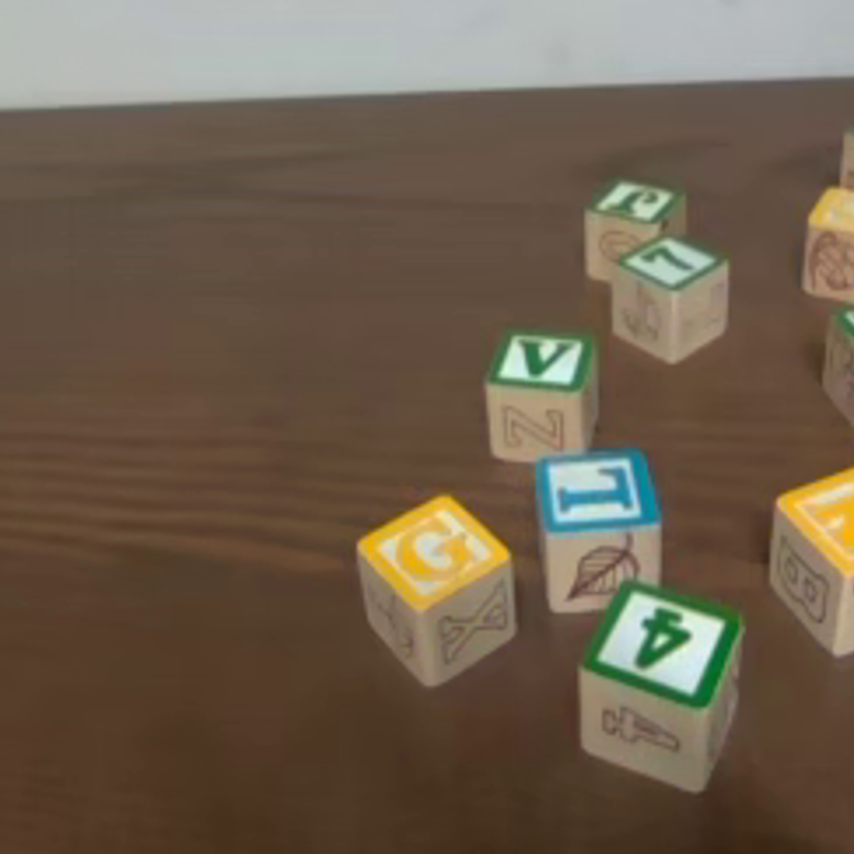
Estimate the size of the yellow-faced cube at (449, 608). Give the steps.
Real size ≈ 4.1 cm
Endpoints: (399, 520), (479, 660)
Size in pixels = sqrt((479 - 399)^2 + (660 - 520)^2) = 161 px
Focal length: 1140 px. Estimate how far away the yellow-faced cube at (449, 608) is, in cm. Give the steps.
Distance = focal length * real size / size in pixels = 1140 * 4.1 / 161 = 29.0 cm
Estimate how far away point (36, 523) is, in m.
0.362
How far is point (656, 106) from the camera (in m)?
0.584
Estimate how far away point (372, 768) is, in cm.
27.4
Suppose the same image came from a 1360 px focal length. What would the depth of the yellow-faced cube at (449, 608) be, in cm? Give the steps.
Distance = focal length * real size / size in pixels = 1360 * 4.1 / 161 = 34.6 cm
